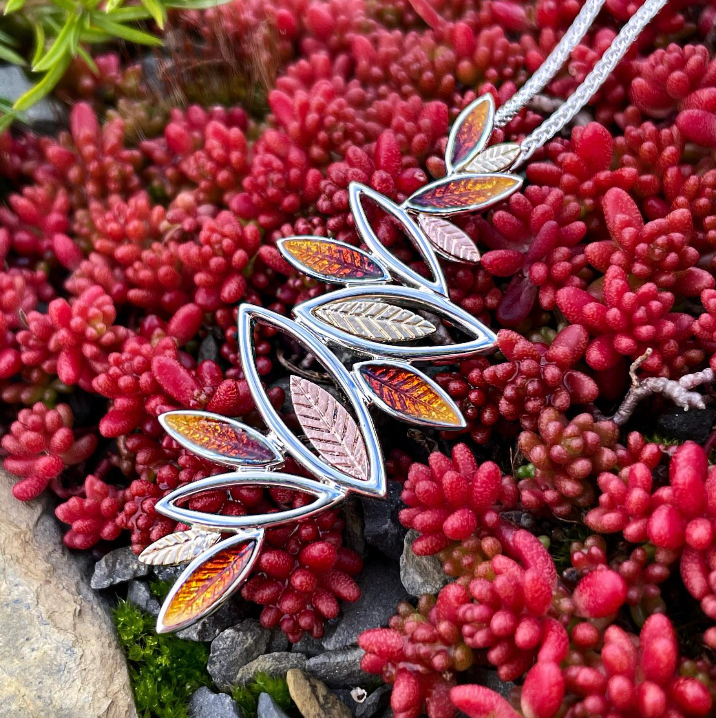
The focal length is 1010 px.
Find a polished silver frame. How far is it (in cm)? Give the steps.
Pixel: (397, 349)
Edges: (293, 312), (495, 336)
Size in the image = sqrt((495 - 293)**2 + (336 - 312)**2) = 203 px
True size ~ 2.0 cm
Depth = focal length * true size / size in the image = 1010 * 2.0 / 203 = 10.0 cm
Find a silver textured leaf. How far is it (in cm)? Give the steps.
Pixel: (376, 321)
Edges: (316, 311), (435, 329)
Size in the image = sqrt((435 - 316)**2 + (329 - 311)**2) = 120 px
True size ~ 1.2 cm
Depth = focal length * true size / size in the image = 1010 * 1.2 / 120 = 10.1 cm
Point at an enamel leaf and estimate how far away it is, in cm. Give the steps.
Pixel: (220, 438)
Edges: (159, 418), (280, 459)
Size in the image = sqrt((280 - 159)**2 + (459 - 418)**2) = 128 px
True size ~ 1.2 cm
Depth = focal length * true size / size in the image = 1010 * 1.2 / 128 = 9.5 cm
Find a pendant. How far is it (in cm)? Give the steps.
Pixel: (376, 379)
Edges: (156, 629), (492, 103)
Size in the image = sqrt((492 - 156)**2 + (629 - 103)**2) = 624 px
True size ~ 5.9 cm
Depth = focal length * true size / size in the image = 1010 * 5.9 / 624 = 9.5 cm
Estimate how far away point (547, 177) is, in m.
0.10
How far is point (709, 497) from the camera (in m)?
0.08
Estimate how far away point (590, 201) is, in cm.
10.0
